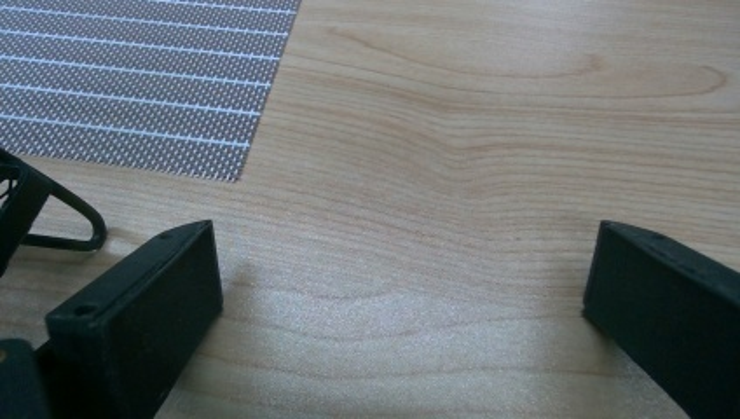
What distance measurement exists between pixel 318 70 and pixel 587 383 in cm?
12.1

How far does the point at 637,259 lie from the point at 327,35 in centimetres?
12.2

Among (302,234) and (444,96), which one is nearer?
(302,234)

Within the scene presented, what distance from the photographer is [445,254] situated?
0.10 metres

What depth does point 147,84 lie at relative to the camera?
0.13 metres

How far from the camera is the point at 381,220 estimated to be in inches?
4.23

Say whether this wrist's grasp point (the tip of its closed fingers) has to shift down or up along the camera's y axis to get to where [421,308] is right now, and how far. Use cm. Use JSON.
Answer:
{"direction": "down", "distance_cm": 1.9}

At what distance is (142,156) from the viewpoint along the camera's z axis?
0.384 feet

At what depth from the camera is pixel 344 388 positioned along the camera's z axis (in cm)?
8.8

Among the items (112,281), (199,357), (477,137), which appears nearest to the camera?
(112,281)

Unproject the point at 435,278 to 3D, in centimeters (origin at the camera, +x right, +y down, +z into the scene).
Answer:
(1.7, 1.8, 10.0)

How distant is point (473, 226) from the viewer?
0.11 m

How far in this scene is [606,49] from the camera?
0.14m

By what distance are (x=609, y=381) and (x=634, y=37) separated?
124 mm

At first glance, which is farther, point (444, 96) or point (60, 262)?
point (444, 96)

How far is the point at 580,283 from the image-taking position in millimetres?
99

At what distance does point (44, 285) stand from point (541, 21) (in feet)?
0.60

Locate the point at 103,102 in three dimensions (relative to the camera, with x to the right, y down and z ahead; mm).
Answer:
(-89, -36, 126)

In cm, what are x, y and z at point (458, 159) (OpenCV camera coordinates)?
(2.7, -1.5, 11.6)

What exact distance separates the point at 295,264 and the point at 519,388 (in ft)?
0.20

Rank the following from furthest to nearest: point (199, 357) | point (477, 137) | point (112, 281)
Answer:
point (477, 137) → point (199, 357) → point (112, 281)

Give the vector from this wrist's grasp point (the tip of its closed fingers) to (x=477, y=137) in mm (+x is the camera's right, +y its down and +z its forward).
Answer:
(25, -29, 8)

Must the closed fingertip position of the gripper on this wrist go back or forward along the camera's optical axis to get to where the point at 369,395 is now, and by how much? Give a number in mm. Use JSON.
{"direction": "back", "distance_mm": 25}

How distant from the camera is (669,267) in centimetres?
6.1

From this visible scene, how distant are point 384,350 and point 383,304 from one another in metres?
0.01

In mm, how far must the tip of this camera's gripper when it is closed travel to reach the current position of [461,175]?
25

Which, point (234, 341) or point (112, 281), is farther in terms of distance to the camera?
point (234, 341)
